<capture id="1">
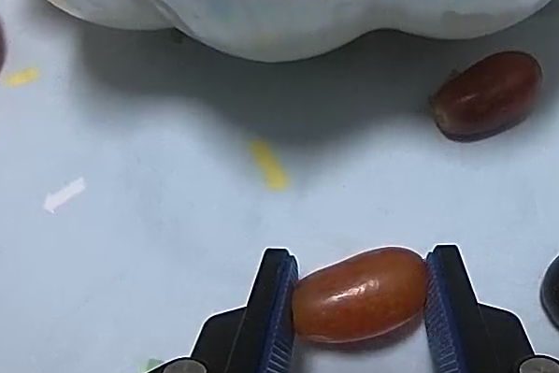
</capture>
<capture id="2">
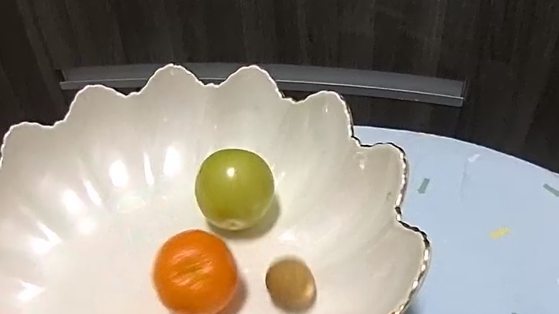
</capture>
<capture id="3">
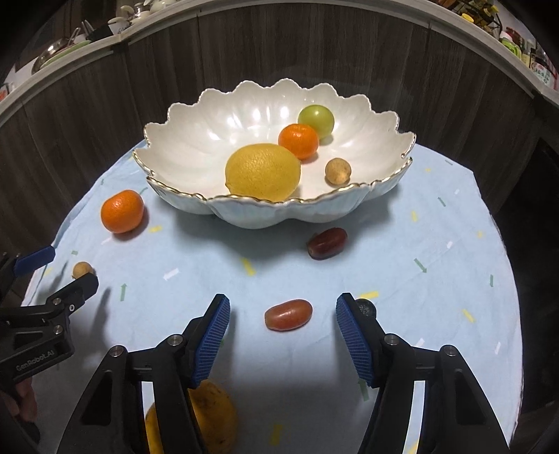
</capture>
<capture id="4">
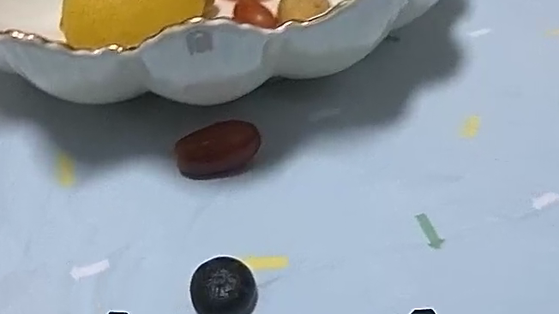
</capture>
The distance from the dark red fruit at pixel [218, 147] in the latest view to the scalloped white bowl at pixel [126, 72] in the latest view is two inches.
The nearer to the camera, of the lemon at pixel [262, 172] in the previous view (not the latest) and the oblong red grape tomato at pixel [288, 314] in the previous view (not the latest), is the oblong red grape tomato.
